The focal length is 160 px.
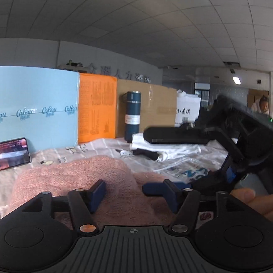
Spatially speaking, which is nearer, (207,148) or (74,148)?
(74,148)

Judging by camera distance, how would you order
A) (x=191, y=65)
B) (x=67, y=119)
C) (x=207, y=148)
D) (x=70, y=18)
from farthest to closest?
1. (x=191, y=65)
2. (x=70, y=18)
3. (x=207, y=148)
4. (x=67, y=119)

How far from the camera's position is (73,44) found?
356.2 centimetres

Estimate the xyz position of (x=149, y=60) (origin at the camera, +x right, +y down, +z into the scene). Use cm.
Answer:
(49.7, -282.3, 531.4)

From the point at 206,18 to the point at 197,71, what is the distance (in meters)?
3.753

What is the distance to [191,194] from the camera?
3.65 inches

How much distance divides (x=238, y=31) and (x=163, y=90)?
9.364ft

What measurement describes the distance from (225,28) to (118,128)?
310.5 cm

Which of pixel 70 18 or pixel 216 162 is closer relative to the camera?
pixel 216 162

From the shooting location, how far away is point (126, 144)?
1.787ft

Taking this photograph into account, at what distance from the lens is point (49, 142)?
44.2 centimetres

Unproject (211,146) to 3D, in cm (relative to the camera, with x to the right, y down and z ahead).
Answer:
(28.6, 3.4, 54.8)

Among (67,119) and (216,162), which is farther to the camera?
(67,119)

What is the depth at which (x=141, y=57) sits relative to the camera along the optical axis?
4.968 meters

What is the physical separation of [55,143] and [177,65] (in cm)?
610.1

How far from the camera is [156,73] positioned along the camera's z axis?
6.109m

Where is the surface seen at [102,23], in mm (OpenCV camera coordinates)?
(-700, -2383, 2590)

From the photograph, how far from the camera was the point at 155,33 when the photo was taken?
9.975 ft

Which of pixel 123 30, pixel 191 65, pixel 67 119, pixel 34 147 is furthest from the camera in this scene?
pixel 191 65

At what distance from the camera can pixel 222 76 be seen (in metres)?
5.127

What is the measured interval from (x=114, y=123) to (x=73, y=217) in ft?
2.114

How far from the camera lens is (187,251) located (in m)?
0.044

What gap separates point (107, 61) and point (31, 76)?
4.690 metres
